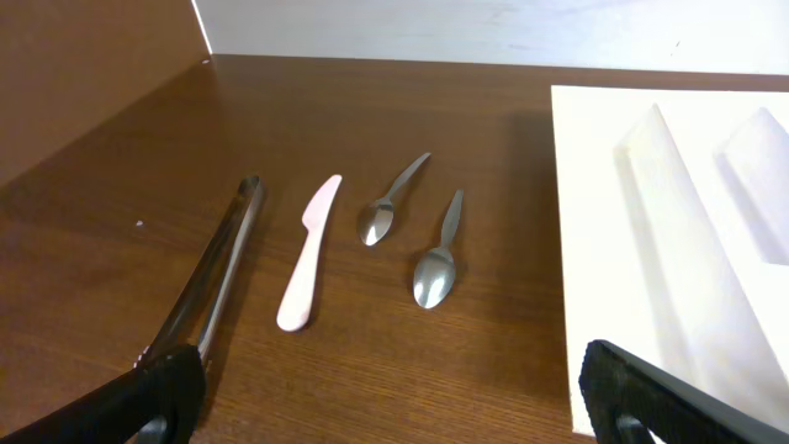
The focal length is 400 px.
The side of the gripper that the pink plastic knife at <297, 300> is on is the left.
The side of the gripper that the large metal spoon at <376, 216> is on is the left.
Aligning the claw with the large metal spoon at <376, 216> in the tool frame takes 1.5 cm left and 6.6 cm down.
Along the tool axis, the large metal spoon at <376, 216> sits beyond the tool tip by 22.4 cm.
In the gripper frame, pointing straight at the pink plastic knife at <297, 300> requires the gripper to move down.
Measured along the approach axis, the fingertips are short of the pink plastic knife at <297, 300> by 15.4 cm.
